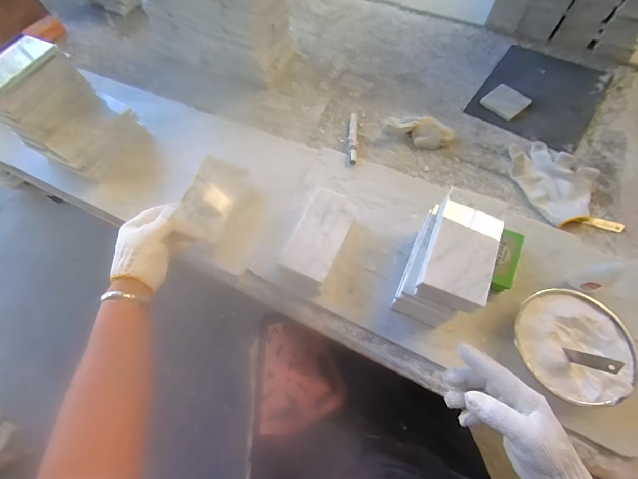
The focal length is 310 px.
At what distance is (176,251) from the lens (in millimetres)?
473

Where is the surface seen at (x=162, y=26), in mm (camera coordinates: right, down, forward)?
(-376, -511, 741)

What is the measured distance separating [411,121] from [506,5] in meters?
0.390

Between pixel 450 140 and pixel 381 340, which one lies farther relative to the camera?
pixel 450 140

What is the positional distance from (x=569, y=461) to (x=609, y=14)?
2.699ft

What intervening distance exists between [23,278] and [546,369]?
6.919 feet

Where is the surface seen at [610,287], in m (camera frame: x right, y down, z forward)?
(0.452, 0.075, 0.479)

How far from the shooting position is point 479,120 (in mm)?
670

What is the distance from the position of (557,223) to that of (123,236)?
703mm

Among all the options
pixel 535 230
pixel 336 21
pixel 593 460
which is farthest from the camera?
pixel 336 21

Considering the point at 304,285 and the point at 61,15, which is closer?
the point at 304,285

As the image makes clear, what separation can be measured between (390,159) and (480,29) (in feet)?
1.531

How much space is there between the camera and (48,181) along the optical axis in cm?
64.6

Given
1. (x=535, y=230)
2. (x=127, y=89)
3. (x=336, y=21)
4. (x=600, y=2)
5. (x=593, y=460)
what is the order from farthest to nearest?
(x=336, y=21), (x=127, y=89), (x=600, y=2), (x=535, y=230), (x=593, y=460)

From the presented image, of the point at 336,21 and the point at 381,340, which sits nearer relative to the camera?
the point at 381,340

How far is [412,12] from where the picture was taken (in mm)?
826

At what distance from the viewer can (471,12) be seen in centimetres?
78.3

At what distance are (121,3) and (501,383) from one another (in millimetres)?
1266

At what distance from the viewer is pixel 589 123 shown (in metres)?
0.644

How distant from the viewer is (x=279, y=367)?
583 millimetres

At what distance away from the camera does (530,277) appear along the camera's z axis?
20.33 inches

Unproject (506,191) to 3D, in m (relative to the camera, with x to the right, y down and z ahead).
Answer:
(0.359, -0.091, 0.591)

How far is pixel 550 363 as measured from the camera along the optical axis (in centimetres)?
41.4
